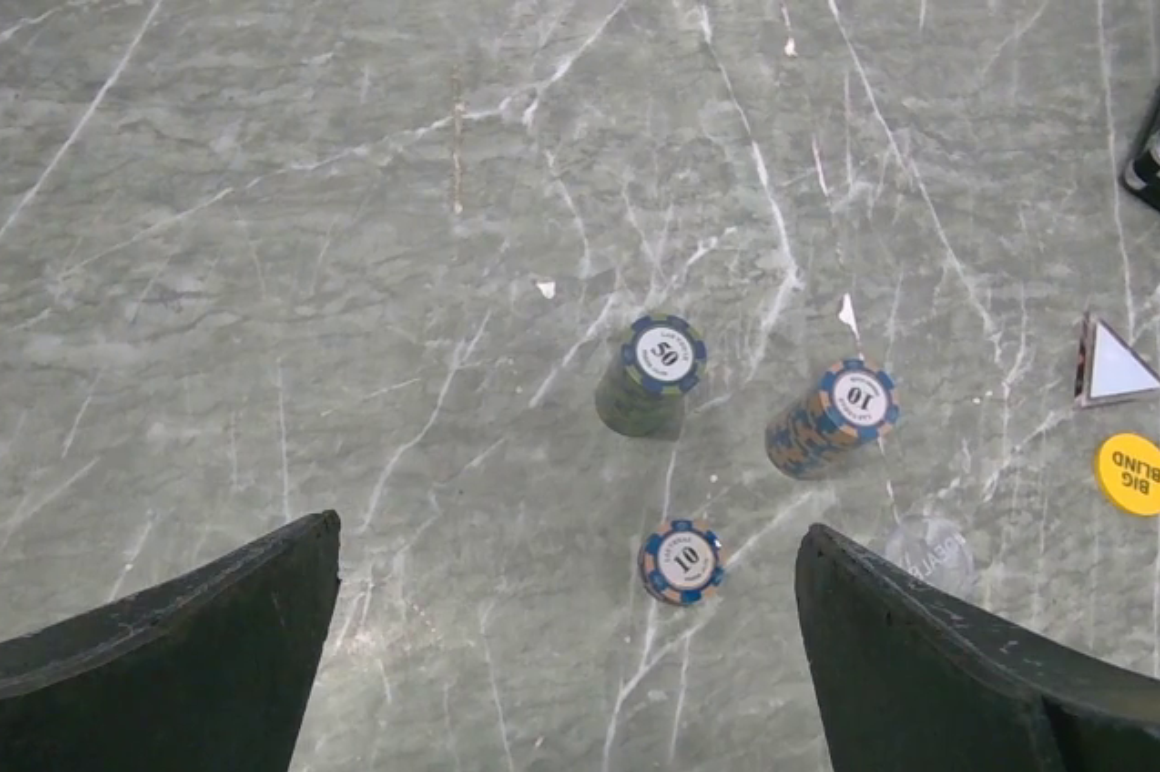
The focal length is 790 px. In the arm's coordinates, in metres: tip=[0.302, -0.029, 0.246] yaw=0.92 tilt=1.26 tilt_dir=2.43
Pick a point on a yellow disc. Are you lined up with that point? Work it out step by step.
Yellow disc: pixel (1131, 472)
Spot straight below the gripper: (489, 659)
Gap right in the picture: about 0.368 m
Gap up in the picture: about 0.114 m
Picture right, in the arm's axes = (cos(yaw), sin(yaw)) = (cos(0.92), sin(0.92)) = (0.606, 0.796)
Picture up, in the arm's axes = (-sin(yaw), cos(yaw)) = (-0.796, 0.606)
Move = gap right * picture right + gap up * picture up = 0.368 * (0.606, 0.796) + 0.114 * (-0.796, 0.606) = (0.132, 0.362) m
Goal = tip + move = (0.302, -0.029) + (0.132, 0.362) = (0.434, 0.333) m
Distance to move = sqrt(0.132^2 + 0.362^2) = 0.385 m
Lined up (within 0.02 m)? 0.385 >= 0.02, so no
